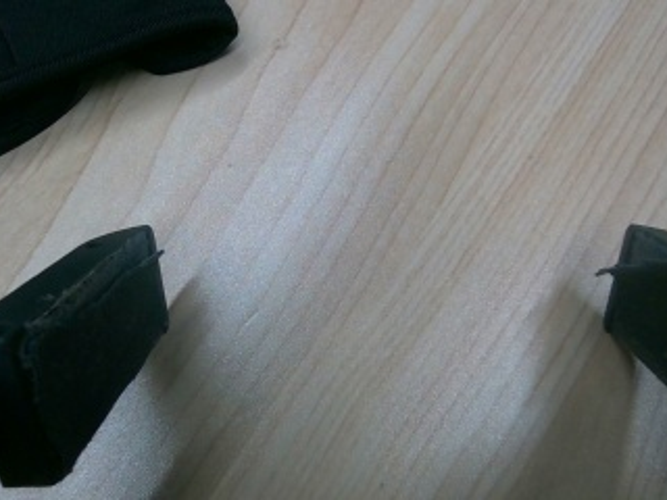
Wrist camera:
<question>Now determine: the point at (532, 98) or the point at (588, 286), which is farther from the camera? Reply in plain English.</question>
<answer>Of the two, the point at (532, 98) and the point at (588, 286), the farther is the point at (532, 98).</answer>
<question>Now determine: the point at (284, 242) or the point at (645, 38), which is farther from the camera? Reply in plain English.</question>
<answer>Of the two, the point at (284, 242) and the point at (645, 38), the farther is the point at (645, 38).</answer>
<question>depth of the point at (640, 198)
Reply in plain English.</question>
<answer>From where the picture was taken, the point at (640, 198) is about 10.4 cm away.</answer>
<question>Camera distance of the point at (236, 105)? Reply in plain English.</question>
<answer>From the viewpoint of this photo, the point at (236, 105) is 11.9 cm away.</answer>
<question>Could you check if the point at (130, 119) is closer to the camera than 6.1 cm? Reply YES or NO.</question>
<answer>NO</answer>
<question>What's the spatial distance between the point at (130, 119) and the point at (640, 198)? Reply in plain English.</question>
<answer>A string stretched from the point at (130, 119) to the point at (640, 198) would measure 12.8 cm.</answer>
